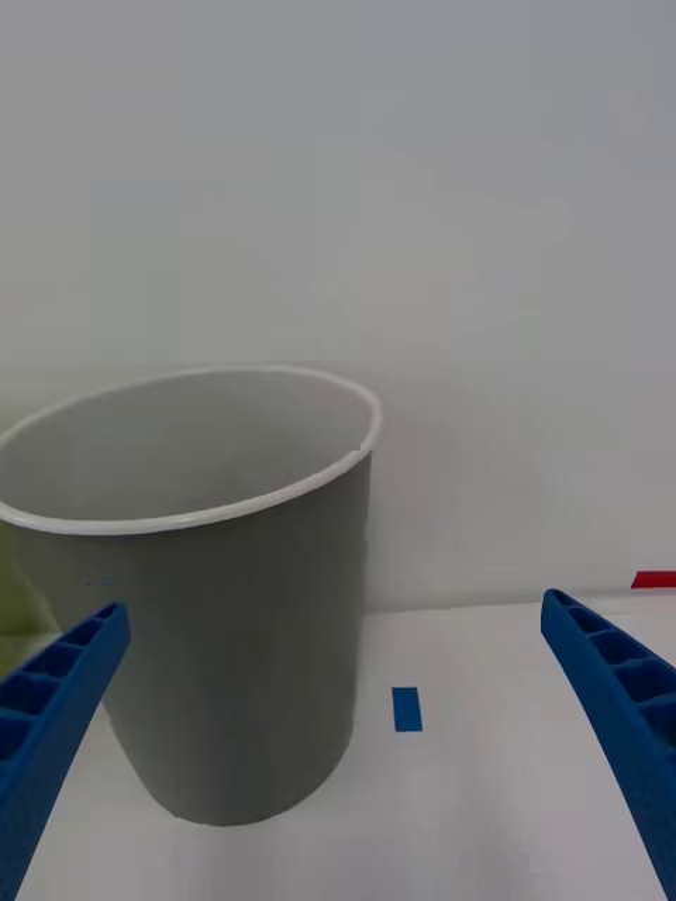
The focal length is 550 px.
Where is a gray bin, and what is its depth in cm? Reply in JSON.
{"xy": [211, 591], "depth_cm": 23.1}
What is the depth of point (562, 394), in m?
0.414
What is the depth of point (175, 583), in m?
0.225
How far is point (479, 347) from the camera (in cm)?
39.4
